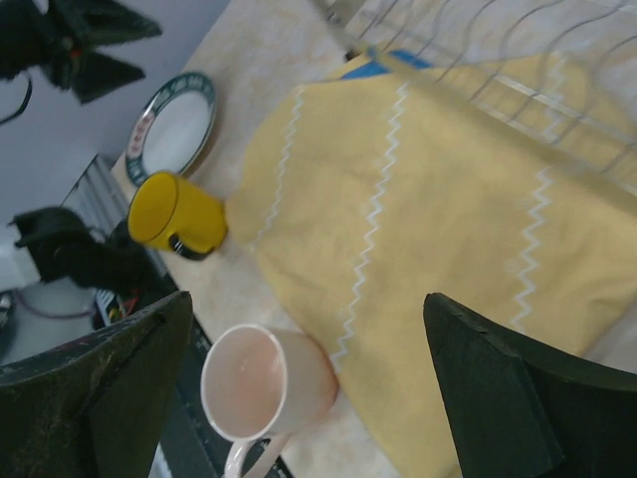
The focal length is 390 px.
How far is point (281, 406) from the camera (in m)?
0.278
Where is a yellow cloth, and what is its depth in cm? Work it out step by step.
Location: (385, 193)
Edge pixels: (313, 336), (527, 138)
Span in the image = sqrt((527 - 313)**2 + (336 - 138)**2) = 292 px
Real span ~ 24.9 cm
Distance from the camera = focal length * real span / span in the image = 390 * 24.9 / 292 = 33.3 cm
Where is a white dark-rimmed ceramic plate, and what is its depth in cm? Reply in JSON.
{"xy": [171, 131], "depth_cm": 62.5}
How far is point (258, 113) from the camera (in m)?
0.525
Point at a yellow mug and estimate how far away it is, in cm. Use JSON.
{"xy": [173, 216], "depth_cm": 41.5}
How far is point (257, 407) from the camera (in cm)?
34.0
